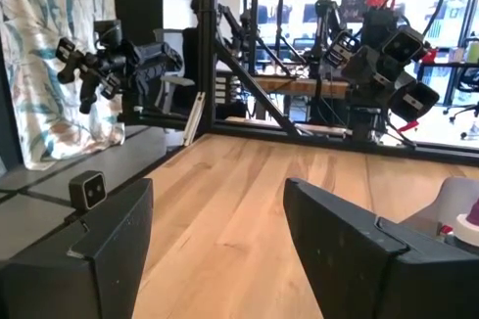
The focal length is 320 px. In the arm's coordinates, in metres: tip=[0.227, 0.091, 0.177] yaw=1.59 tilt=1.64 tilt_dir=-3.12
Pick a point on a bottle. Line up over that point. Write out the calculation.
Bottle: at (474, 237)
Spot straight below the gripper: below the picture
Offset right in the picture: about 0.206 m
Offset up in the picture: about 0.121 m
Picture right, in the arm's axes = (cos(yaw), sin(yaw)) = (cos(1.59), sin(1.59)) = (-0.019, 1.000)
Picture up, in the arm's axes = (-sin(yaw), cos(yaw)) = (-1.000, -0.019)
Move = offset right * picture right + offset up * picture up = 0.206 * (-0.019, 1.000) + 0.121 * (-1.000, -0.019) = (-0.125, 0.204) m
Goal = tip + move = (0.227, 0.091) + (-0.125, 0.204) = (0.102, 0.295) m
Length of the move = sqrt((-0.125)^2 + 0.204^2) = 0.239 m
Already lined up (within 0.02 m)? 0.239 >= 0.02, so no
